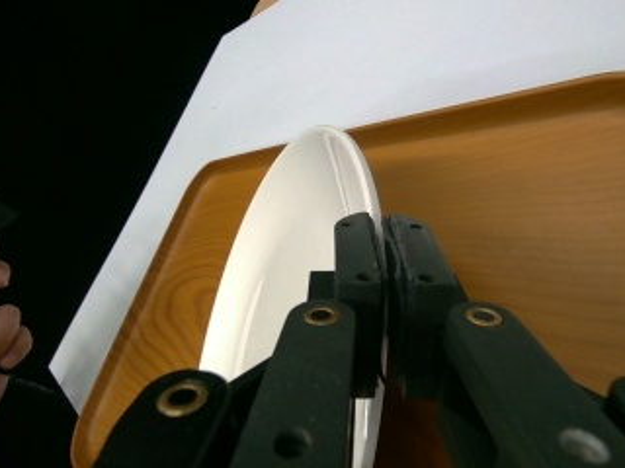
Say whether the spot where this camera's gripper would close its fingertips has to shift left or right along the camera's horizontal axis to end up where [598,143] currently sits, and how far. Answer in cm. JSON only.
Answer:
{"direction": "right", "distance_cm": 8.5}

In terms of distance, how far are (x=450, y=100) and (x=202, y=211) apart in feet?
0.795

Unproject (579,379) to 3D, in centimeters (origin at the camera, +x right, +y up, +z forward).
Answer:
(7.8, -4.2, 11.8)

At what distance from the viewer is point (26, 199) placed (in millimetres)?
962

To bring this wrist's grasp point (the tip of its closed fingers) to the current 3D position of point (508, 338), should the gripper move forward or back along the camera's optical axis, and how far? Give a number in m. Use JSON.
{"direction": "back", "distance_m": 0.048}

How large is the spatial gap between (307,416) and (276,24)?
493 mm

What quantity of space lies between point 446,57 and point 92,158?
0.967 m

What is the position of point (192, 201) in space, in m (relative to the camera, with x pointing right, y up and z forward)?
(-0.111, 0.030, 0.404)

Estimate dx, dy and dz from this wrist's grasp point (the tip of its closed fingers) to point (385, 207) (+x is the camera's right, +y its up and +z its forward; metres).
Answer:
(0.021, 0.020, 0.101)

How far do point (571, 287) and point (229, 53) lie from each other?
20.84 inches

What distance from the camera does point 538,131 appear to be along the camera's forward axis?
0.164m

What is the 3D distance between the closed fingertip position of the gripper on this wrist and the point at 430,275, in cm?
3.3

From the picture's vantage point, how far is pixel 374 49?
0.295m

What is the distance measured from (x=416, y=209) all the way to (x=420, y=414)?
89 mm

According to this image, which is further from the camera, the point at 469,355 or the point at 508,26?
the point at 508,26

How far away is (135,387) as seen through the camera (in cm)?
32.8

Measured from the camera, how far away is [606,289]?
0.122 m

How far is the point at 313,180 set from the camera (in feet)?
0.705

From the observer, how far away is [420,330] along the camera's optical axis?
0.251ft

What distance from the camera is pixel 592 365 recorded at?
0.382ft

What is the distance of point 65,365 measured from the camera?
47.8 centimetres

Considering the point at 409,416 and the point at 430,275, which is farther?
the point at 409,416

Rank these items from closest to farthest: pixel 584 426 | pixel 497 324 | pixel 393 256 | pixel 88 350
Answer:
pixel 584 426, pixel 497 324, pixel 393 256, pixel 88 350

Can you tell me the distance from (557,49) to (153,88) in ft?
3.400

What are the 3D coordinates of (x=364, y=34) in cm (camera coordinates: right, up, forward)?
(3.9, 15.0, 31.6)

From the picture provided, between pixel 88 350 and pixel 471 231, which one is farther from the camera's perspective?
pixel 88 350

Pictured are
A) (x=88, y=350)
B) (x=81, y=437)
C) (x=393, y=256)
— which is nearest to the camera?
(x=393, y=256)
